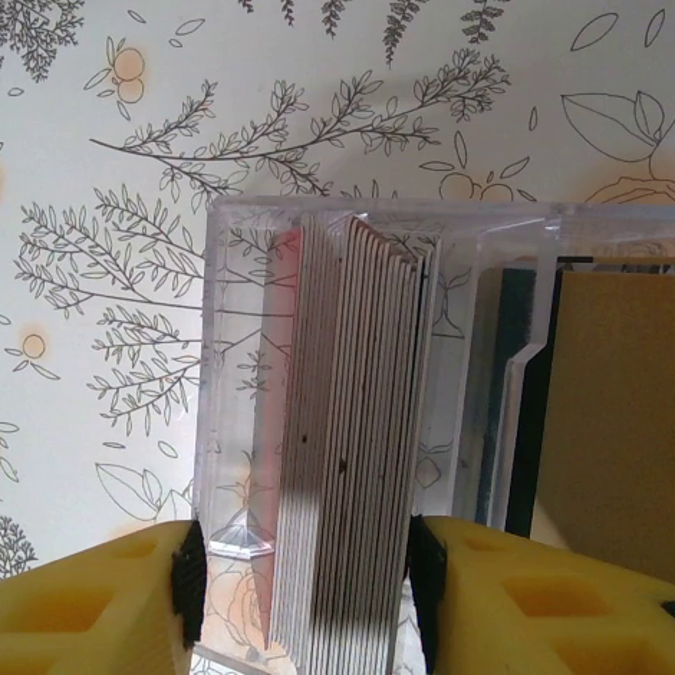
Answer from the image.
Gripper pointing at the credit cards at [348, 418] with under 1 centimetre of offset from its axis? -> no
